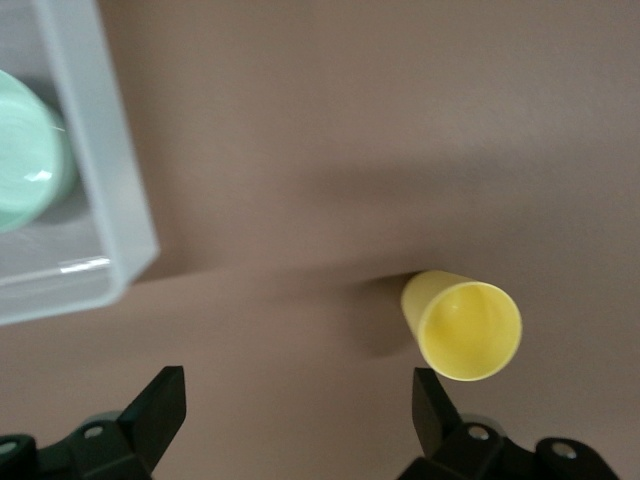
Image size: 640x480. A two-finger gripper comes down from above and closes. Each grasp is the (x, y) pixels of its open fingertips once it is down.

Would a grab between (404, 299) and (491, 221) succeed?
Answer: No

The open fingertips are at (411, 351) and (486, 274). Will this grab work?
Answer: Yes

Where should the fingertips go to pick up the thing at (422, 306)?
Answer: [[411, 352], [483, 271]]

